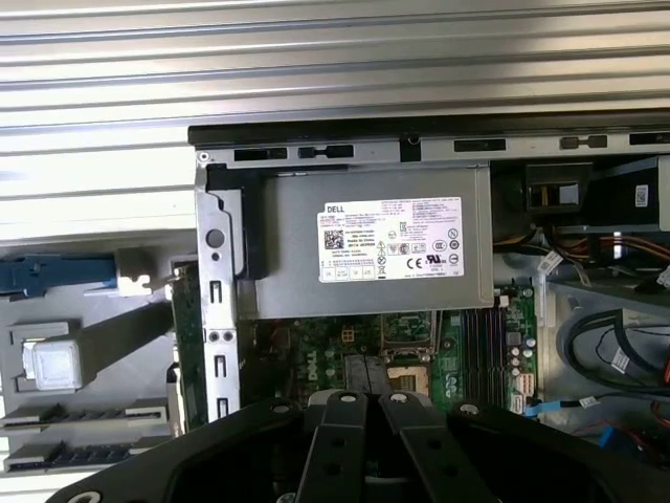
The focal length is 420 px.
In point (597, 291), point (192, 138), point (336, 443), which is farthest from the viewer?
point (597, 291)

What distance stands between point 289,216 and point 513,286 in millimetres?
241

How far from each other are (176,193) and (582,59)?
38.9cm

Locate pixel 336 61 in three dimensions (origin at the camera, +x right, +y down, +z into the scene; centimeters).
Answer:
(0.1, -17.6, 37.1)

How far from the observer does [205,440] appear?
0.10m

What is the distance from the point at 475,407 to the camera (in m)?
0.11

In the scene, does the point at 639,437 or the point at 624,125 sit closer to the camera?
the point at 624,125

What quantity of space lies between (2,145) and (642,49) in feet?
1.93

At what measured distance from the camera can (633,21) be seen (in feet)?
1.21

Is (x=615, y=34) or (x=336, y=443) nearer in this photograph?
(x=336, y=443)

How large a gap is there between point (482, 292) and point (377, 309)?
58mm

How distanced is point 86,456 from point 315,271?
1.024 feet

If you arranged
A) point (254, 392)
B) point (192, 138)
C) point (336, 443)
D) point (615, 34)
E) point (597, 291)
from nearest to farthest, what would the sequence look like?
point (336, 443)
point (192, 138)
point (254, 392)
point (597, 291)
point (615, 34)

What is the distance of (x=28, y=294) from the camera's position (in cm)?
24.6

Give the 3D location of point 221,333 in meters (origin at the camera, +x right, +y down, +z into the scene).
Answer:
(-0.058, 0.039, 0.209)

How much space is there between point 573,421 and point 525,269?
0.15 m

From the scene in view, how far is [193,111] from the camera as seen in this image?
373 mm

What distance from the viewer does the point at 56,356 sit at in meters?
0.24

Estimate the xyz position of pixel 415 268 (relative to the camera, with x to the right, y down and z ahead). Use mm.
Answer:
(43, 7, 224)

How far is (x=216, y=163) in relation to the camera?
20.9cm

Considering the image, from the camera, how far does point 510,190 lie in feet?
1.22

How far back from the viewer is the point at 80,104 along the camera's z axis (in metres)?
0.37

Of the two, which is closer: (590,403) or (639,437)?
(639,437)
